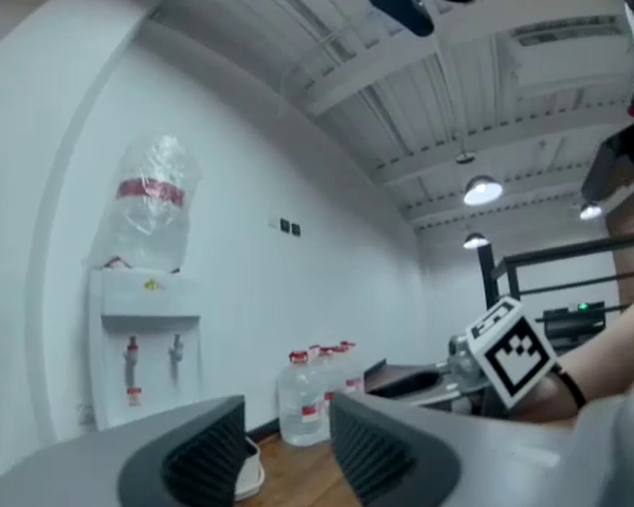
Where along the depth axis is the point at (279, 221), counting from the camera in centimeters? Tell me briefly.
Relative to the camera, the point at (279, 221) sits at a depth of 147.6 cm.

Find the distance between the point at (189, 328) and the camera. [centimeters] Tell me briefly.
Looking through the camera, the point at (189, 328) is about 46.2 cm away.

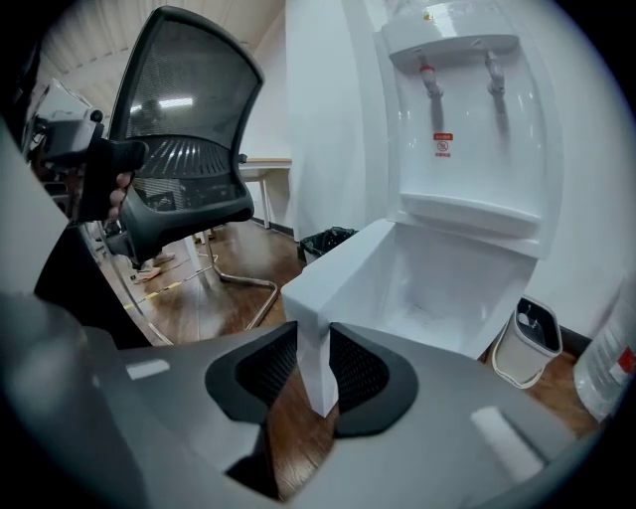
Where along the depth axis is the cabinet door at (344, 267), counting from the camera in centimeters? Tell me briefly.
Relative to the camera, the cabinet door at (344, 267) sits at a depth of 13.1 cm.

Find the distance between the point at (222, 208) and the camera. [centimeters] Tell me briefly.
Looking through the camera, the point at (222, 208) is about 39.0 cm away.

